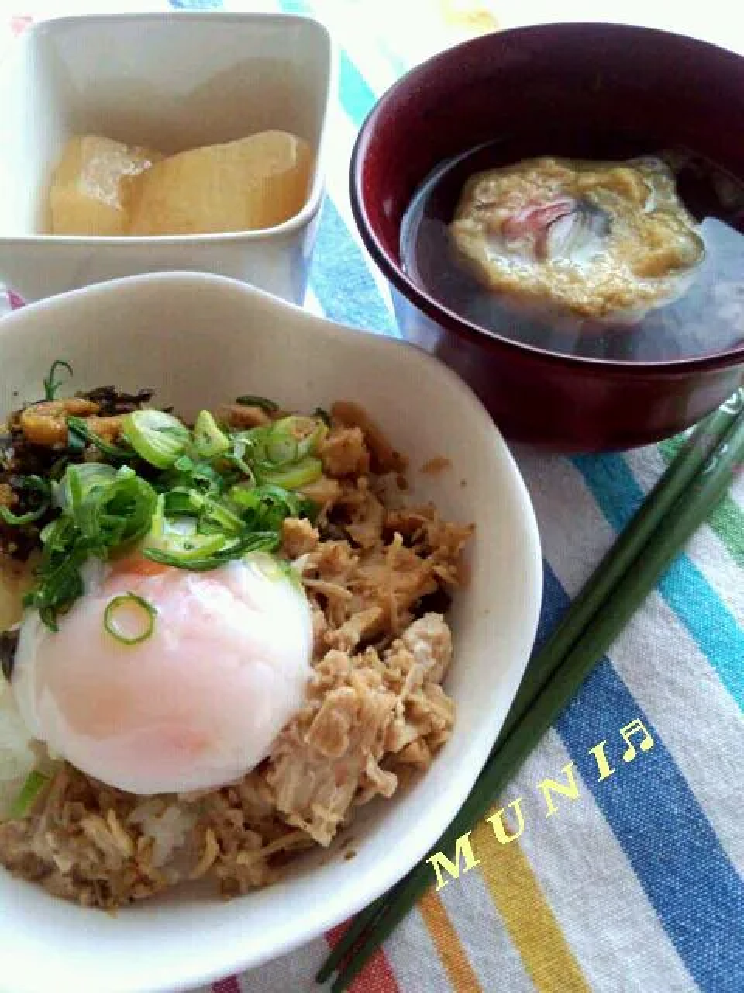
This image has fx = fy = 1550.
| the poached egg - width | 0.055 m |
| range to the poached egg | 0.284 m |
